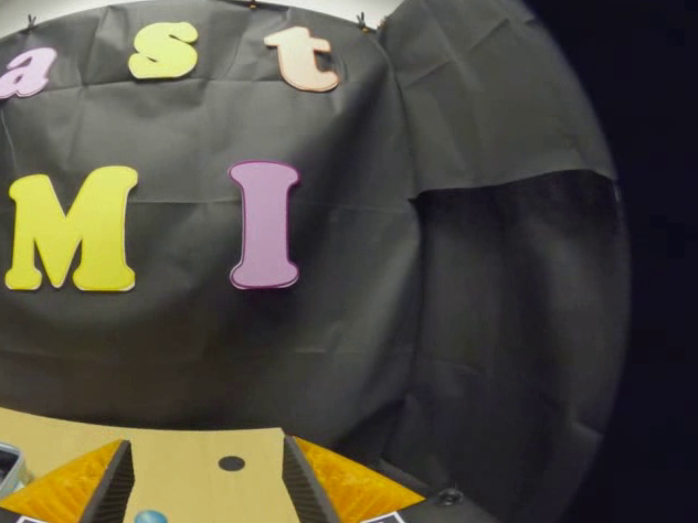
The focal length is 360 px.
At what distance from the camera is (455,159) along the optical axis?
966 millimetres

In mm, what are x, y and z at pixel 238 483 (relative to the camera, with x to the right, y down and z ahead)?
(-169, 465, 533)

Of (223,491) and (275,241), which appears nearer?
(223,491)

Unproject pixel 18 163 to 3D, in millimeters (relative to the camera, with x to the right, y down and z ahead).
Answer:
(-750, -329, 587)

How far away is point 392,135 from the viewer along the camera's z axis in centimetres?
104.7

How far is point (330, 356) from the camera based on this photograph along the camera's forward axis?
90.9 centimetres

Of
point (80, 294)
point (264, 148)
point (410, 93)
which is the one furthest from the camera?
point (410, 93)

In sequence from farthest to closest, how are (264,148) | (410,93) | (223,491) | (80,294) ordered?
(410,93), (264,148), (80,294), (223,491)

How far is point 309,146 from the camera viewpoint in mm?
863

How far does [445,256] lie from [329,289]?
36.8 centimetres

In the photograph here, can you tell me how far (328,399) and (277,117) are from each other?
32.52 inches

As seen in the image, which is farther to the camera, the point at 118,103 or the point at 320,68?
the point at 320,68

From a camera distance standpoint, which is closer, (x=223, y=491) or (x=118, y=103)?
(x=223, y=491)

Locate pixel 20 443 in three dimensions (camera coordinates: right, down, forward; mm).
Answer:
(-661, 435, 432)

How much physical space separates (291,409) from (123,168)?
31.36 inches

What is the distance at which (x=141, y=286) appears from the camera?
69.4 cm

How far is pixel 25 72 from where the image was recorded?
0.578 metres

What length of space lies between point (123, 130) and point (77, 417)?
0.837 m

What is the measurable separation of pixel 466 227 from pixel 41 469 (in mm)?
1194

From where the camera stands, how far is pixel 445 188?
3.278ft

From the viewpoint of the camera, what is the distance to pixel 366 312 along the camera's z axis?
961 mm

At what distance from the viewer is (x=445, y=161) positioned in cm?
99.4

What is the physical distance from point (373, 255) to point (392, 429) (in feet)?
2.054
